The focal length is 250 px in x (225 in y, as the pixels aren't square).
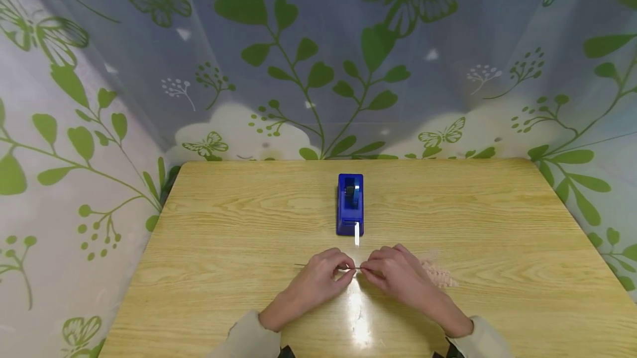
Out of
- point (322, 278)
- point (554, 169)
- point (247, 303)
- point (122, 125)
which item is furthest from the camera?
point (554, 169)

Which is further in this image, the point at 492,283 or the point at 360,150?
the point at 360,150

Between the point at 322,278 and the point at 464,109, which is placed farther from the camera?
the point at 464,109

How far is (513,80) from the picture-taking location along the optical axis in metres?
0.480

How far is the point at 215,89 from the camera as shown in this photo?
523 millimetres

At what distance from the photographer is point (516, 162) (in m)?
0.700

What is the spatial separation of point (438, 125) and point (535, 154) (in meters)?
0.312

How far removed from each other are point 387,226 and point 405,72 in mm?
368

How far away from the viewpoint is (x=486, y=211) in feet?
1.992

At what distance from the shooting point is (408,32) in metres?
0.426

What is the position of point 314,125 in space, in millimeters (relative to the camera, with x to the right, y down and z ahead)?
(-10, -144, 610)

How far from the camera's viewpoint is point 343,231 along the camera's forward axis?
56.6cm

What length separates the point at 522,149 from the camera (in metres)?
0.670

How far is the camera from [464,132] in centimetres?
63.2

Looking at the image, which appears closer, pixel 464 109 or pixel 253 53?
pixel 253 53

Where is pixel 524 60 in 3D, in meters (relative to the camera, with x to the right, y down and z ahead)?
(0.370, -0.237, 0.451)

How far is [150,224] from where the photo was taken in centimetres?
58.3

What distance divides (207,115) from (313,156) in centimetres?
28.9

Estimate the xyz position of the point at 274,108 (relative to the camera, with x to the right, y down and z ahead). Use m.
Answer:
(-0.099, -0.178, 0.563)

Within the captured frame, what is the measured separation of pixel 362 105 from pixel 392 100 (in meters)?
0.065

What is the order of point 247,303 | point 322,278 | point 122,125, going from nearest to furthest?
1. point 322,278
2. point 247,303
3. point 122,125

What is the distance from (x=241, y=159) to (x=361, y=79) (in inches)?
16.45

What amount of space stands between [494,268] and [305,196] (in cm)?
44.5
